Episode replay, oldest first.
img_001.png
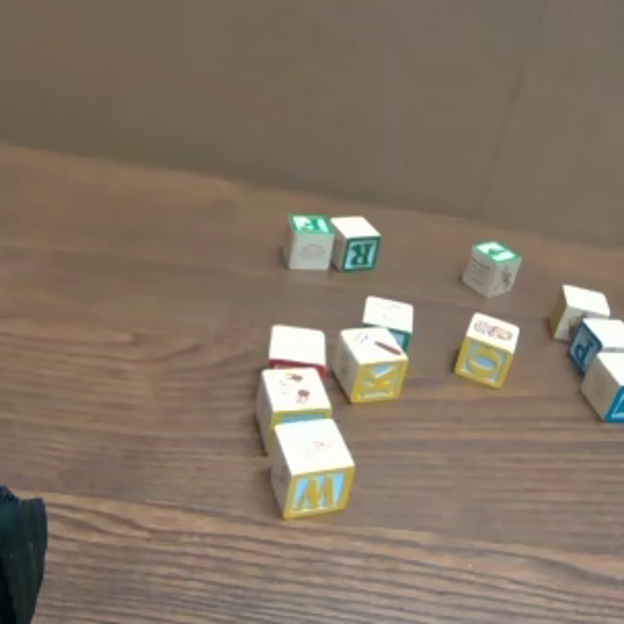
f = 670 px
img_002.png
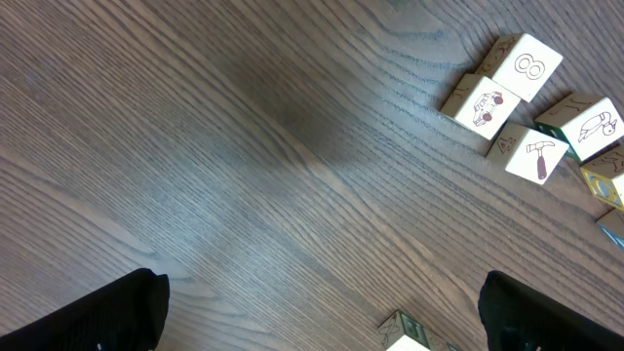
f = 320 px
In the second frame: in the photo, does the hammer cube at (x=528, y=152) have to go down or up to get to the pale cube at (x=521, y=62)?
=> up
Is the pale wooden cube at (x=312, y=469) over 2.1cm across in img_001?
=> yes
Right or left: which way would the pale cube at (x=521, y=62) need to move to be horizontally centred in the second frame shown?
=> left
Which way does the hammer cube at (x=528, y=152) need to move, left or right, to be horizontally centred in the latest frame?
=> left
